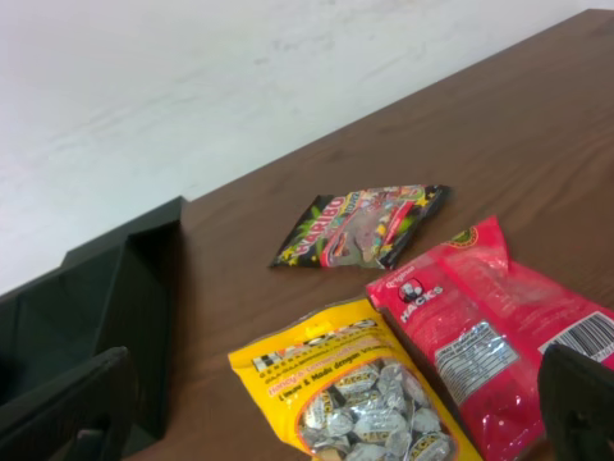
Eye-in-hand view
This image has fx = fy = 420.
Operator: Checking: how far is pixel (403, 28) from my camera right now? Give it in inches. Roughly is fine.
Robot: Roughly 23 inches from the viewpoint.
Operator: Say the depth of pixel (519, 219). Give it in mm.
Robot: Roughly 333 millimetres from the viewpoint.
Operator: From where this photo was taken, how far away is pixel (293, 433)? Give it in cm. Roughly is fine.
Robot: Somewhere near 22 centimetres.
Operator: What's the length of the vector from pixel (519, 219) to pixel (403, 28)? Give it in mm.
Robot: I get 381 millimetres.
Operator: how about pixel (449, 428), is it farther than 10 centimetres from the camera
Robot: yes
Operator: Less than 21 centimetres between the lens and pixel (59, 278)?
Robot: no
